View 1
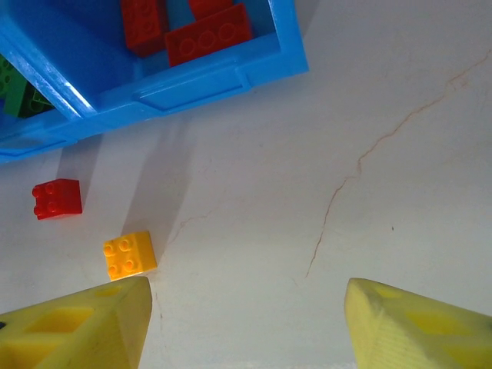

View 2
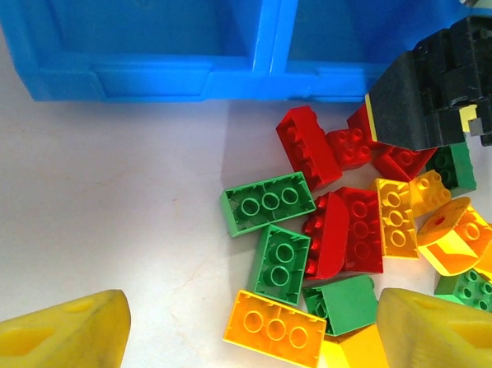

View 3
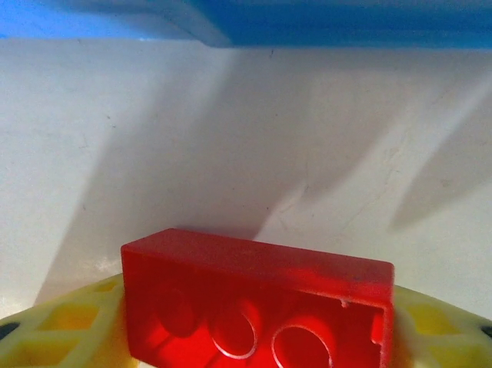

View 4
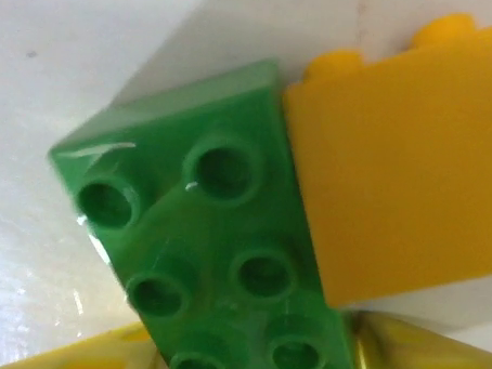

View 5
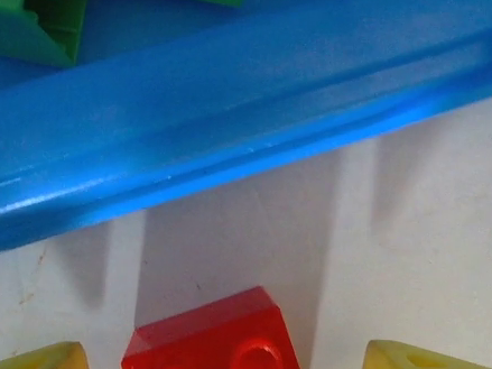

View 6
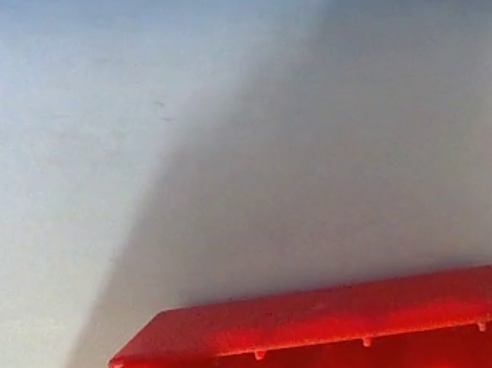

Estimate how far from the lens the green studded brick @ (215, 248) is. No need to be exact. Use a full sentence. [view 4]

The green studded brick @ (215, 248) is at a depth of 6 cm.

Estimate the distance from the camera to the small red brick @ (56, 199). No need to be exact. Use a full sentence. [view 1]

The small red brick @ (56, 199) sits 26 cm from the camera.

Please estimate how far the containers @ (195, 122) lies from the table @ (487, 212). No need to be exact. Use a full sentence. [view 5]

A string stretched from the containers @ (195, 122) to the table @ (487, 212) would measure 9 cm.

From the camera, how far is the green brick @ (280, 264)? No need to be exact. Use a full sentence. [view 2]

The green brick @ (280, 264) lies at roughly 23 cm from the camera.

